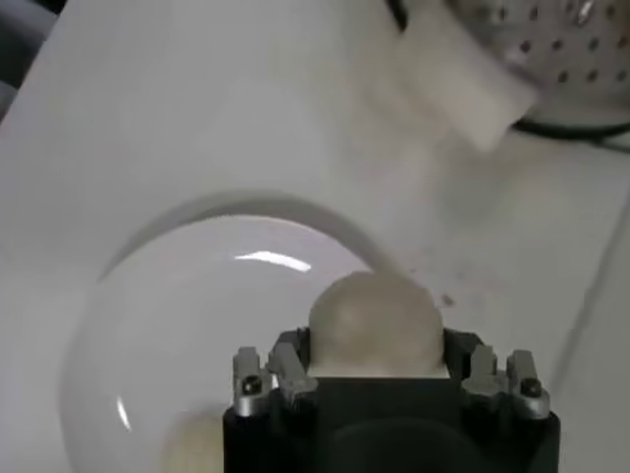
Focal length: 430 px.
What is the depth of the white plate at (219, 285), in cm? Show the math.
True size: about 26.8 cm
Edge pixels: (64, 438), (288, 223)
Size in pixels = sqrt((288 - 64)^2 + (438 - 223)^2) = 310 px
Depth = focal length * true size / size in pixels = 430 * 26.8 / 310 = 37.2 cm
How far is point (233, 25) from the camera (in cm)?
40.5
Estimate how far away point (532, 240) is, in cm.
46.1
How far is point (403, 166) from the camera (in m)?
0.435
